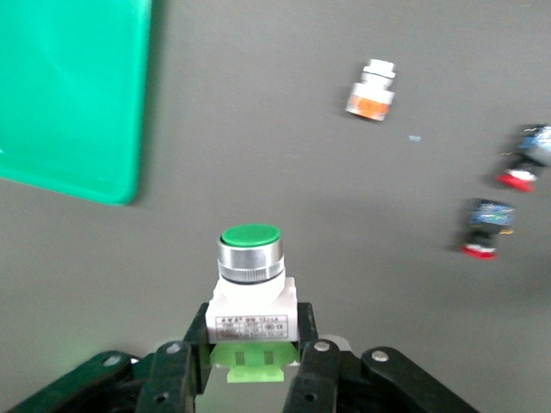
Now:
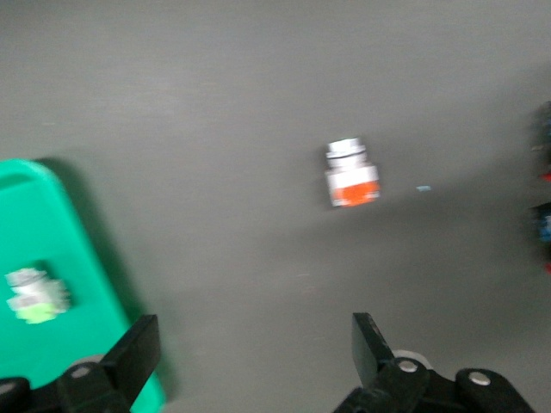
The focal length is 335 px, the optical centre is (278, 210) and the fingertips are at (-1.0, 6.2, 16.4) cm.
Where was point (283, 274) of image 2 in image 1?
[278, 147]
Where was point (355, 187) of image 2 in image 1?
[370, 102]
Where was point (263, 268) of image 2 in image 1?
[266, 135]
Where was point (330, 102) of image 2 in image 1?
[389, 29]
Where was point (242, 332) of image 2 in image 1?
[219, 179]
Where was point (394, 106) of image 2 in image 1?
[432, 60]
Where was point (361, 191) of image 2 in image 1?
[372, 108]
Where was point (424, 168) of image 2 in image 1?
[424, 121]
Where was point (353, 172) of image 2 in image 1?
[375, 90]
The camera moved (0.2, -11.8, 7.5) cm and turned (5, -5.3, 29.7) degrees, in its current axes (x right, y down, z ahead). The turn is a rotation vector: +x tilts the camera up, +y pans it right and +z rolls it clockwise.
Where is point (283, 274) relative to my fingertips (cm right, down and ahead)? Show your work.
Match in image 1: (278, 147)
Lens distortion: small
Corrected for the turn = (278, 147) rotated by (-5, 5.3, -29.7) degrees = (284, 176)
Shift in y = 176 - 274 = -98 px
Pixels from centre = 176 - 210 = -34 px
Depth = (focal length × move down - pixels from centre × move ahead) / shift = (335 × (-11.8) - (-34) × 7.5) / (-98) = (-3953 - (-255)) / (-98) = -3698 / (-98) = 37.7 cm
Right of the camera = (x - centre x) × depth / focal length = (283 - 278) × 37.7 / 335 = 0.6 cm
Down from the camera = (y - centre y) × depth / focal length = (274 - 210) × 37.7 / 335 = 7.2 cm
From the fingertips = (right, down, depth) - fingertips = (0.6, 7.2, 37.7) - (-1.0, 6.2, 16.4) = (1.6, 1.0, 21.3) cm
Between the fingers? no
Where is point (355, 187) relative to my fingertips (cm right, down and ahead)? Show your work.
Match in image 1: (370, 102)
Lens distortion: small
Corrected for the turn = (370, 102) rotated by (-5, 5.3, -29.7) degrees = (341, 92)
Shift in y = 92 - 187 = -95 px
Pixels from centre = 92 - 210 = -118 px
Depth = (focal length × move down - pixels from centre × move ahead) / shift = (335 × (-11.8) - (-118) × 7.5) / (-95) = (-3953 - (-885)) / (-95) = -3068 / (-95) = 32.3 cm
Right of the camera = (x - centre x) × depth / focal length = (355 - 278) × 32.3 / 335 = 7.4 cm
Down from the camera = (y - centre y) × depth / focal length = (187 - 210) × 32.3 / 335 = -2.2 cm
From the fingertips = (right, down, depth) - fingertips = (7.4, -2.2, 32.3) - (-1.0, 6.2, 16.4) = (8.4, -8.4, 15.9) cm
Between the fingers? no
